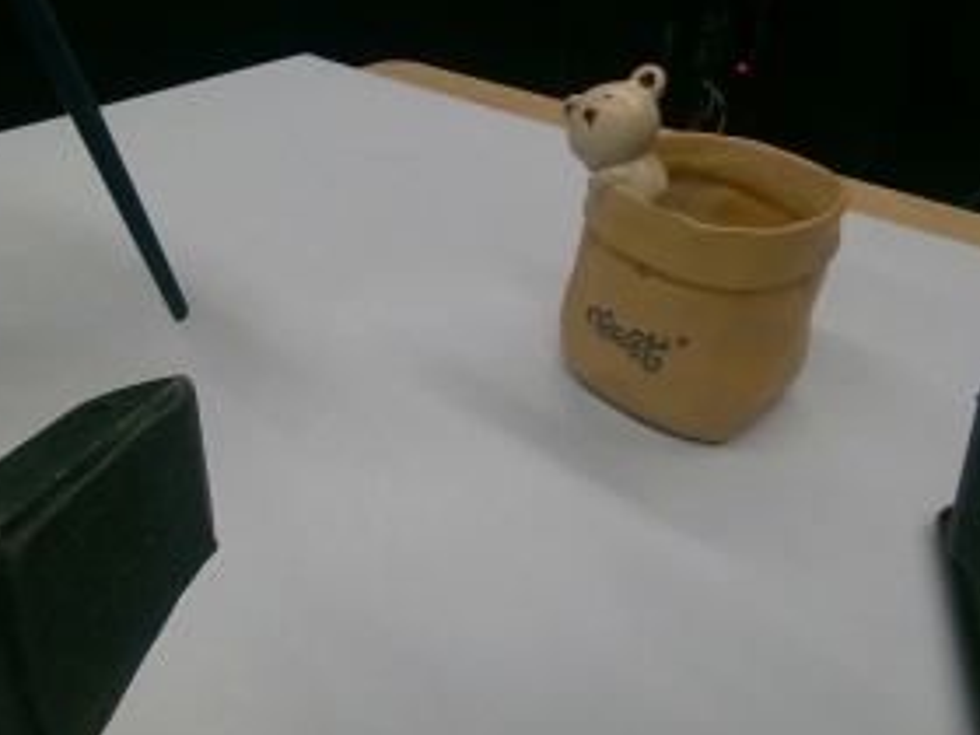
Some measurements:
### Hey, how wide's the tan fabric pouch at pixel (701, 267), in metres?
0.073 m.

